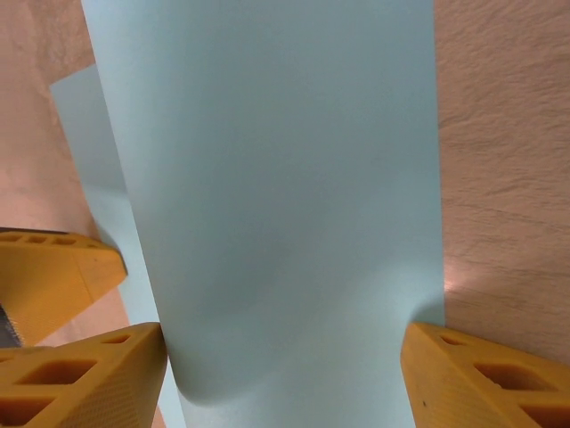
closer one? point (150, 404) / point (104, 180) point (150, 404)
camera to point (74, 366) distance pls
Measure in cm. approximately 7.2 cm
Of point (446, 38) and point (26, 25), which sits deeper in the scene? point (26, 25)
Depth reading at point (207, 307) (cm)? approximately 8.7 cm
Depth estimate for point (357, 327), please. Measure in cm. approximately 9.2 cm
